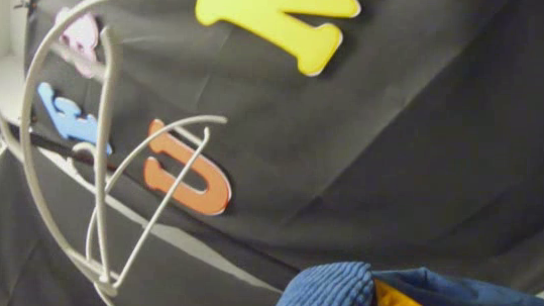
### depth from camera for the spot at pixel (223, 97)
66.1 cm

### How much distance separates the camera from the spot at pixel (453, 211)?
65.9 cm

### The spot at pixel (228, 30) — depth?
56.8 cm

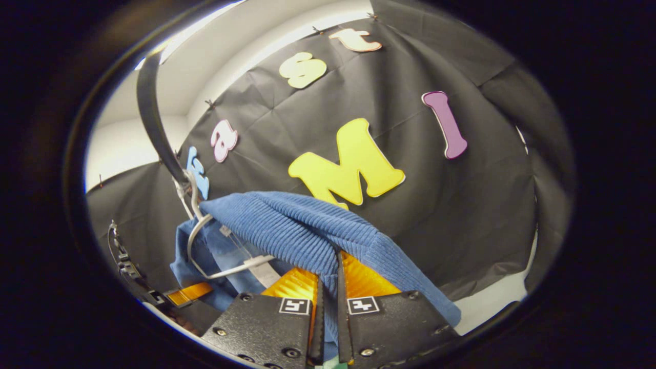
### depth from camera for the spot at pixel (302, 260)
11.7 cm

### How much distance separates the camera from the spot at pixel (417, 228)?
55.8 cm

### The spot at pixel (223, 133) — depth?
65.7 cm

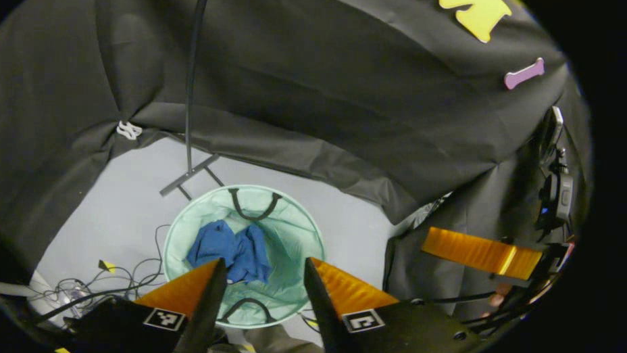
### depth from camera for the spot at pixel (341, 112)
72.6 cm

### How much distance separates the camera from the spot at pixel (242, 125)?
88.0 cm

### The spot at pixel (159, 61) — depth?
48.7 cm

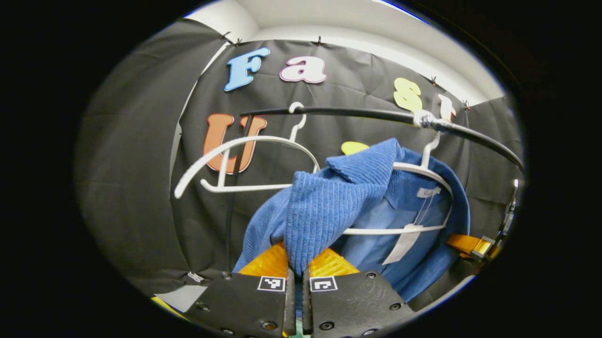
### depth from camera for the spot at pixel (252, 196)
57.2 cm

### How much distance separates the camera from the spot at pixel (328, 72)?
53.4 cm

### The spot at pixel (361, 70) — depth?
52.7 cm

